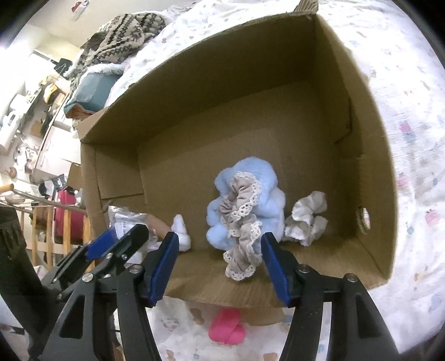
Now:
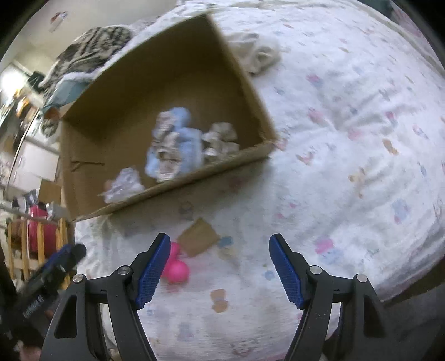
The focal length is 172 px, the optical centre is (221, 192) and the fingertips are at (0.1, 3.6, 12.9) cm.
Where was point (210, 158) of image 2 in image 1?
[294, 242]
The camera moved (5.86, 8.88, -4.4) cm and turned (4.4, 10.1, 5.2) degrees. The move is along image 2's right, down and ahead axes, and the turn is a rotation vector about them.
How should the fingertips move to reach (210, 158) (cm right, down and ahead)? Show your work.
Same point in image 1: (294, 242)
Lens distortion: small
With the camera's turn undone = (294, 242) rotated by (-4.4, -10.1, -5.2) degrees = (266, 248)
Parallax in y = 248 − 158 = 90 px
Pixels from centre = 248 − 192 = 56 px
Depth = (focal length × move down − pixels from centre × move ahead) / parallax = (172 × 8.88 − 56 × (-4.4)) / 90 = (1527.36 − (-246.4)) / 90 = 1773.76 / 90 = 19.7 cm
Right of the camera = (x − centre x) × depth / focal length = (210 − 221) × 19.7 / 172 = -1.3 cm
Down from the camera = (y − centre y) × depth / focal length = (158 − 192) × 19.7 / 172 = -3.9 cm
From the fingertips = (right, down, depth) − fingertips = (-1.3, -3.9, 19.7) − (0.1, 3.6, 12.9) = (-1.4, -7.5, 6.8) cm
If I closed now, would that point be between the fingertips? no
